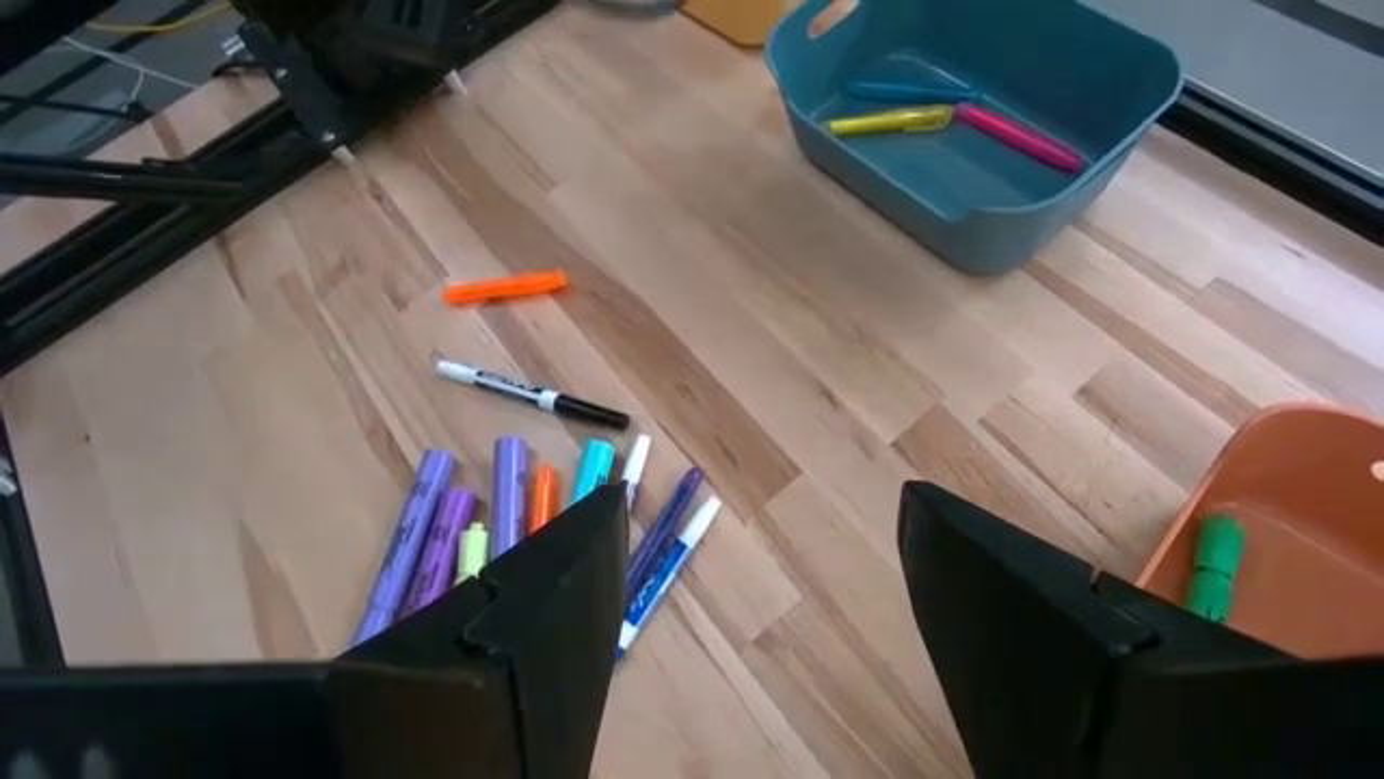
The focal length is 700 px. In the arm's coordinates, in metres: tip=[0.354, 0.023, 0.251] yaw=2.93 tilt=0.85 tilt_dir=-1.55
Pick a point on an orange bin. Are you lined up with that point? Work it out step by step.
Orange bin: at (1298, 539)
Spot straight below the gripper: (861, 664)
Offset right in the image ≈ 0.206 m
Offset up in the image ≈ 0.051 m
Image right, in the arm's axes = (cos(yaw), sin(yaw)) = (cos(2.93), sin(2.93)) = (-0.978, 0.210)
Image up, in the arm's axes = (-sin(yaw), cos(yaw)) = (-0.210, -0.978)
Move = offset right × image right + offset up × image up = 0.206 × (-0.978, 0.210) + 0.051 × (-0.210, -0.978) = (-0.212, -0.007) m
New position = tip + move = (0.354, 0.023) + (-0.212, -0.007) = (0.142, 0.016) m
Distance to move = √((-0.212)² + (-0.007)²) = 0.212 m
Lined up (within 0.02 m)? 0.212 ≥ 0.02, so no
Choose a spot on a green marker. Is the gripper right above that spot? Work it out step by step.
Green marker: at (1216, 557)
Spot straight below the gripper: (861, 664)
Offset right in the image ≈ 0.163 m
Offset up in the image ≈ 0.041 m
Image right, in the arm's axes = (cos(yaw), sin(yaw)) = (cos(2.93), sin(2.93)) = (-0.978, 0.210)
Image up, in the arm's axes = (-sin(yaw), cos(yaw)) = (-0.210, -0.978)
Move = offset right × image right + offset up × image up = 0.163 × (-0.978, 0.210) + 0.041 × (-0.210, -0.978) = (-0.168, -0.006) m
New position = tip + move = (0.354, 0.023) + (-0.168, -0.006) = (0.186, 0.017) m
Distance to move = √((-0.168)² + (-0.006)²) = 0.168 m
Lined up (within 0.02 m)? 0.168 ≥ 0.02, so no
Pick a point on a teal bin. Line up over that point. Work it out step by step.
Teal bin: at (985, 120)
Spot straight below the gripper: (861, 664)
Offset right in the image ≈ 0.110 m
Offset up in the image ≈ 0.327 m
Image right, in the arm's axes = (cos(yaw), sin(yaw)) = (cos(2.93), sin(2.93)) = (-0.978, 0.210)
Image up, in the arm's axes = (-sin(yaw), cos(yaw)) = (-0.210, -0.978)
Move = offset right × image right + offset up × image up = 0.110 × (-0.978, 0.210) + 0.327 × (-0.210, -0.978) = (-0.176, -0.297) m
New position = tip + move = (0.354, 0.023) + (-0.176, -0.297) = (0.178, -0.274) m
Distance to move = √((-0.176)² + (-0.297)²) = 0.345 m
Lined up already (within 0.02 m)? 0.345 ≥ 0.02, so no
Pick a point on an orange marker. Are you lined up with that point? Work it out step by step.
Orange marker: at (504, 286)
Spot straight below the gripper: (861, 664)
Offset right in the image ≈ -0.210 m
Offset up in the image ≈ 0.237 m
Image right, in the arm's axes = (cos(yaw), sin(yaw)) = (cos(2.93), sin(2.93)) = (-0.978, 0.210)
Image up, in the arm's axes = (-sin(yaw), cos(yaw)) = (-0.210, -0.978)
Move = offset right × image right + offset up × image up = -0.210 × (-0.978, 0.210) + 0.237 × (-0.210, -0.978) = (0.156, -0.276) m
New position = tip + move = (0.354, 0.023) + (0.156, -0.276) = (0.510, -0.253) m
Distance to move = √(0.156² + (-0.276)²) = 0.317 m
Lined up (within 0.02 m)? 0.317 ≥ 0.02, so no
